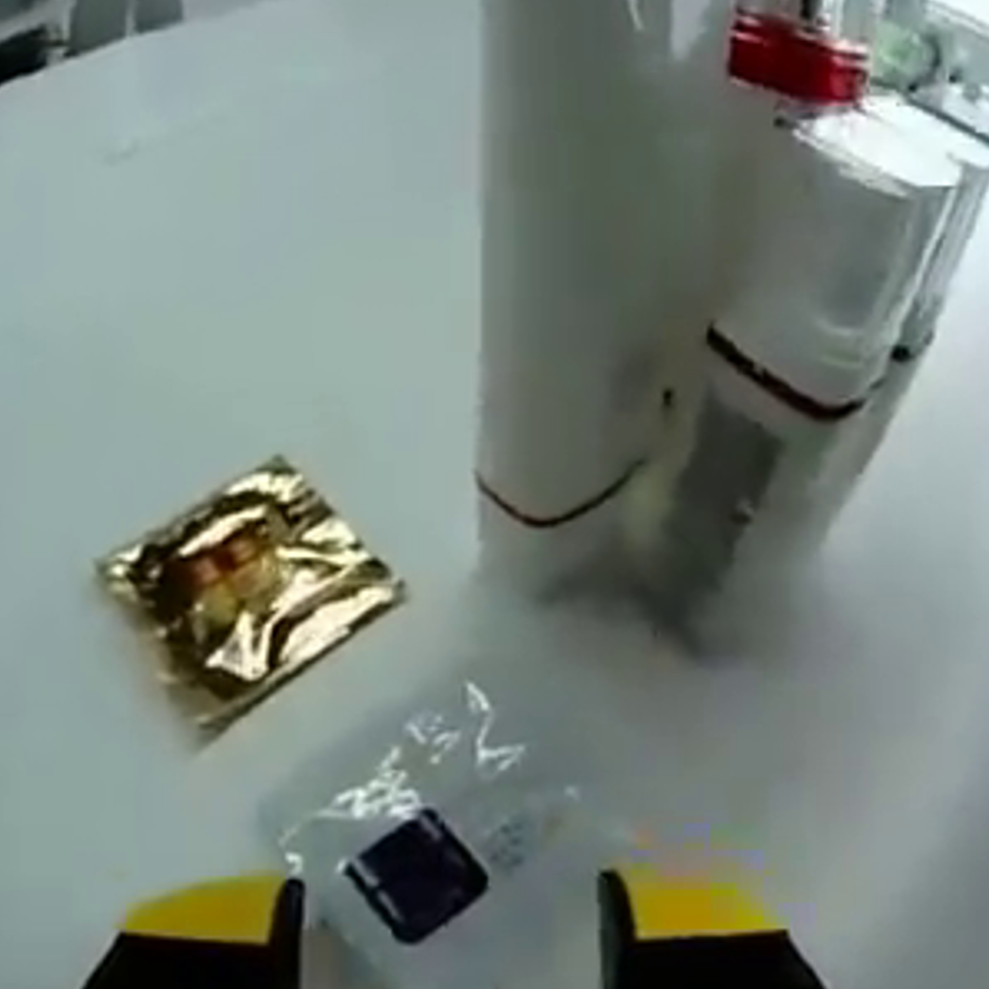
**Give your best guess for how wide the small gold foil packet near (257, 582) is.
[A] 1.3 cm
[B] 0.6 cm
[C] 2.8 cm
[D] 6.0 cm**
D

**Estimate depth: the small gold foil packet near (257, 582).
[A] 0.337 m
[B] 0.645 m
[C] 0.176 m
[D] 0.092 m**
C

